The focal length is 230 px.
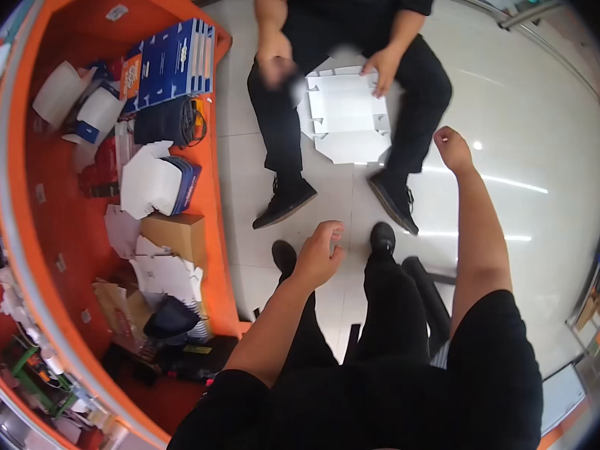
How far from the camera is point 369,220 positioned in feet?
3.133

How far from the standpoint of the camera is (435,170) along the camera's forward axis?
31.74 inches

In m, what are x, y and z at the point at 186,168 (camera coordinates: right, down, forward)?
(-0.368, -0.186, 0.674)

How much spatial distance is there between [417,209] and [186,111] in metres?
0.909

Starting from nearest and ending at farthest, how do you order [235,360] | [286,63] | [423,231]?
[235,360] < [286,63] < [423,231]

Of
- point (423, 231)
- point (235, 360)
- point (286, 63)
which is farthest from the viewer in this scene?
point (423, 231)

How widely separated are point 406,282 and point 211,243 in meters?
0.698

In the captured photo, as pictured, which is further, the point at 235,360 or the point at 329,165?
the point at 329,165

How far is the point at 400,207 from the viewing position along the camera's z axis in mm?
817

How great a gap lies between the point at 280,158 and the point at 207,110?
0.330 metres

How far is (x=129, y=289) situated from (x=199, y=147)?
0.711 meters

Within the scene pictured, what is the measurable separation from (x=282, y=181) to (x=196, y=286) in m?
0.524

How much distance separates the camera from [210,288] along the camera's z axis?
93.4 centimetres

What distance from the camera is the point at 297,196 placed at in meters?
0.881

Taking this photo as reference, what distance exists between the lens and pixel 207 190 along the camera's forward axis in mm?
794

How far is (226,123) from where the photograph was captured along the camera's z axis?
2.880 feet

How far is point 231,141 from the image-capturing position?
897 millimetres

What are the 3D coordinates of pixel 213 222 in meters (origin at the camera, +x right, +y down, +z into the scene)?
(-0.320, -0.012, 0.824)

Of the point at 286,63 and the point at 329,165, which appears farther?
the point at 329,165

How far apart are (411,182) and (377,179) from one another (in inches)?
5.76

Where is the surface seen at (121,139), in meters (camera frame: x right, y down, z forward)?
(-0.678, -0.337, 0.644)

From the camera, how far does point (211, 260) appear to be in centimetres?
88.7
